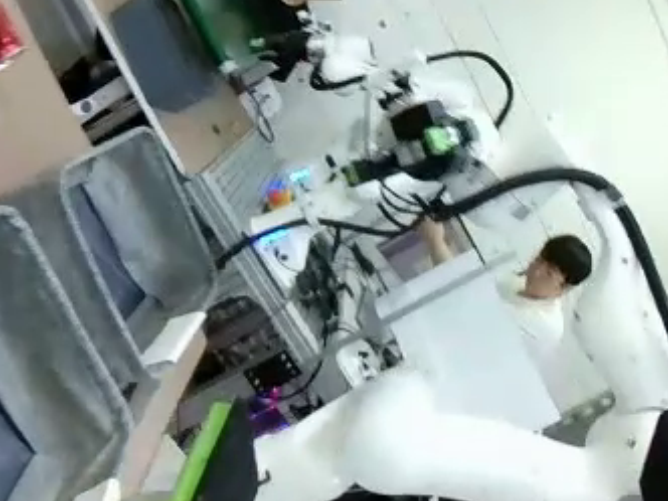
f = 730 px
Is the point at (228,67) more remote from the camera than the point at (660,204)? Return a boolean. False
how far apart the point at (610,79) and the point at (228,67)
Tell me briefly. Roughly 2.4 m in a straight line.
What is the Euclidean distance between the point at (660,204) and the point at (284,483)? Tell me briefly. Looks like 3.5 m.
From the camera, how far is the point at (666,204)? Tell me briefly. Close to 3.7 m.
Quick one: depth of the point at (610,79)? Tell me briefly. The depth is 3.5 m.
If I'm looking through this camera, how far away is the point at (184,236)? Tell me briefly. It's 0.9 m away.
